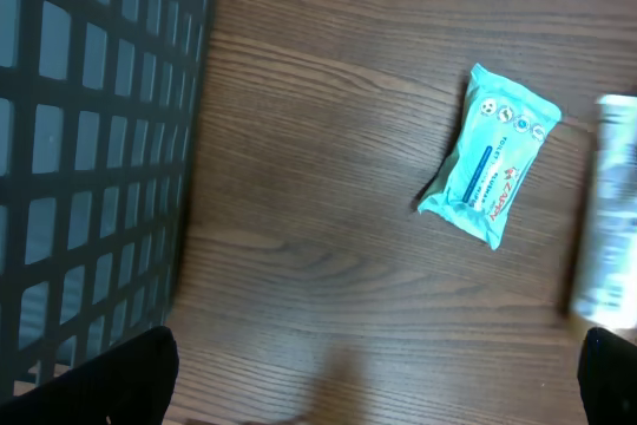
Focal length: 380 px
nearest to gripper (the teal packet seen at [490, 156] | the tube seen at [630, 220]) - the teal packet
gripper lateral delta to the basket seen at [87, 178] - left 13.2 cm
hand-cam up/down offset from the gripper's centerline to the basket seen at [87, 178] - up 0.9 cm
the basket seen at [87, 178] camera depth - 17.7 cm
